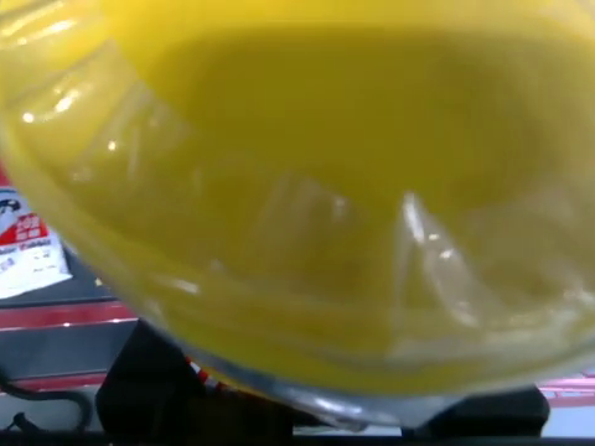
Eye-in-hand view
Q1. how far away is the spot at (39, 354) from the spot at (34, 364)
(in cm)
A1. 2.3

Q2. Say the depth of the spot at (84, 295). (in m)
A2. 0.626

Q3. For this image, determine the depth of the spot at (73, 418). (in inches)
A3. 37.2

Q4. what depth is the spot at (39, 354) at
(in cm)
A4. 91.7

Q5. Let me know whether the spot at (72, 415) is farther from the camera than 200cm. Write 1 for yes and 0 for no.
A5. 0

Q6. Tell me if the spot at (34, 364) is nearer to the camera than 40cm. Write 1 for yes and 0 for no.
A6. 0

